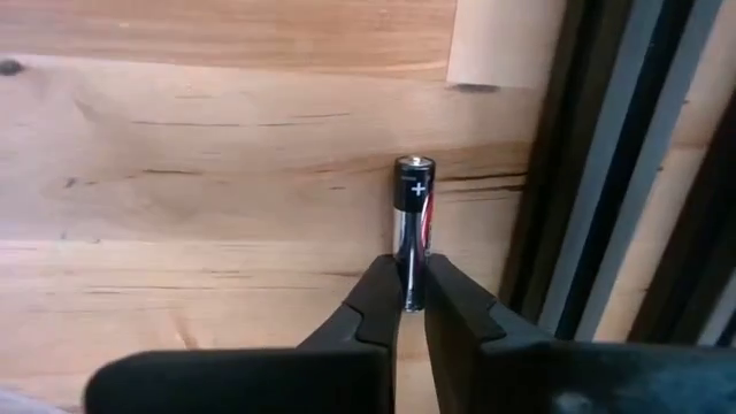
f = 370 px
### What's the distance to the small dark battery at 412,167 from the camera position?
Its depth is about 9.1 centimetres.

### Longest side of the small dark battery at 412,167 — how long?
I'd guess 4.2 centimetres.

